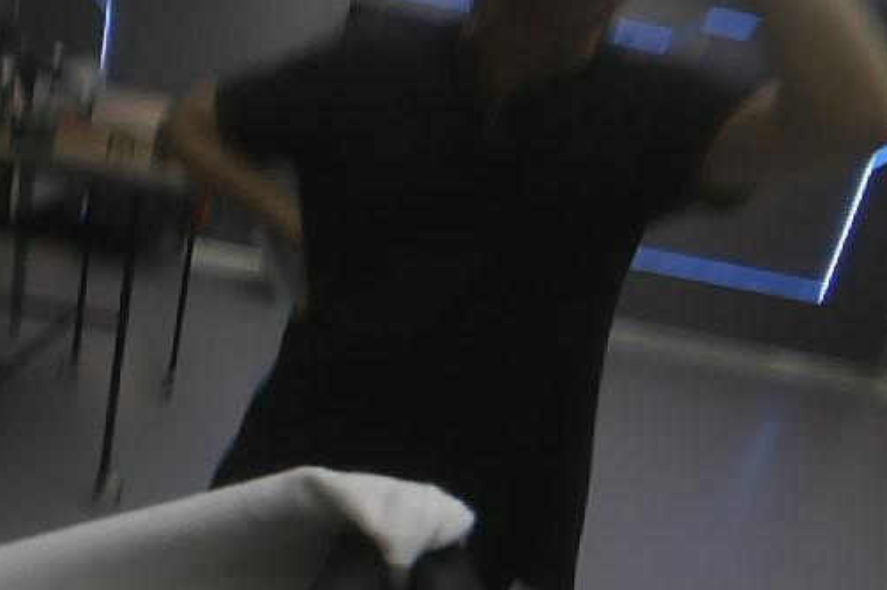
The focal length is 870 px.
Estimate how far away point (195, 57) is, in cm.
438.1
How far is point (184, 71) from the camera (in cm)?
438.9
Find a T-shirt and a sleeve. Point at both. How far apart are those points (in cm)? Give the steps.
T-shirt: pixel (472, 226), depth: about 71.5 cm
Sleeve: pixel (689, 108), depth: about 68.0 cm
Offset in the image plane: about 18.5 cm
Depth offset = 71.5 - 68.0 = 3.5 cm
Straight-line distance = sqrt(offset in the image plane^2 + depth offset^2) = sqrt(18.5^2 + 3.5^2) = 18.8 cm
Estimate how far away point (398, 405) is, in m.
0.763
